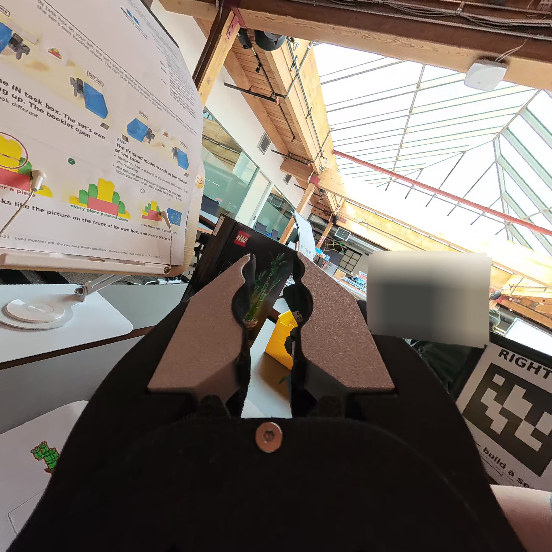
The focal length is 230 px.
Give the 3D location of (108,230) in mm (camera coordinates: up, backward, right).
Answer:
(59, -298, -216)

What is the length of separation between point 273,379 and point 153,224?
38.4cm

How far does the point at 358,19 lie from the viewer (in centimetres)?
205.5

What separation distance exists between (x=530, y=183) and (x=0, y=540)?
24.511 feet

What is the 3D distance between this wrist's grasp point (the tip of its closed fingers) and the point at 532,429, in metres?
0.686

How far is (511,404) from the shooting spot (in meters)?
0.505

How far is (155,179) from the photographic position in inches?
13.80

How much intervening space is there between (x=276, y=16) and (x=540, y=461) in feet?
11.705

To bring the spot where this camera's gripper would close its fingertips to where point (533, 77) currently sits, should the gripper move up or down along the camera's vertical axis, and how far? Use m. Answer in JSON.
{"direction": "up", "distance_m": 1.470}

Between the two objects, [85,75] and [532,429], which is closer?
[85,75]

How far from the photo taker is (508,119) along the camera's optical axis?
158.96 inches

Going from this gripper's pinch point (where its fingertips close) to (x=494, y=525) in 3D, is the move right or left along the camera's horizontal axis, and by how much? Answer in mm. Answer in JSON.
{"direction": "right", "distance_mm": 40}

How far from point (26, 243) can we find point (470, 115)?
6.126 meters

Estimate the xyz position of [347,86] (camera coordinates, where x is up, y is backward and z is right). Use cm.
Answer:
(378.2, -462.0, 142.5)

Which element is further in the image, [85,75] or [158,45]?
[158,45]

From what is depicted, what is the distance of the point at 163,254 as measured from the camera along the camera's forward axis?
37.9 cm

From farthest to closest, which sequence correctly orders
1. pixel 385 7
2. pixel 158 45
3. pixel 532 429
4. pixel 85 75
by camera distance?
pixel 385 7 > pixel 532 429 > pixel 158 45 > pixel 85 75

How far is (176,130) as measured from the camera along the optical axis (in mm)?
365

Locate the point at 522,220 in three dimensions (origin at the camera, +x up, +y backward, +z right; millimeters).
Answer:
(1133, -4715, 5025)

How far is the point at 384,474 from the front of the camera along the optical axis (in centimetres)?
4.5

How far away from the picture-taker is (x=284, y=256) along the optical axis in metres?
0.504

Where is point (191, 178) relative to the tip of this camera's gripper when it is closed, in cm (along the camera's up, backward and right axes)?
(15.9, -25.7, -14.9)

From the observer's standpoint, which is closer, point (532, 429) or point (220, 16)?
point (532, 429)

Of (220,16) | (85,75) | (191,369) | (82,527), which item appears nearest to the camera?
(82,527)

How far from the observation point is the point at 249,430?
0.051 meters

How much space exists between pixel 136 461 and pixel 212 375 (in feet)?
0.079

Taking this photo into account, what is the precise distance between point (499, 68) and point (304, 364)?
9.310 ft
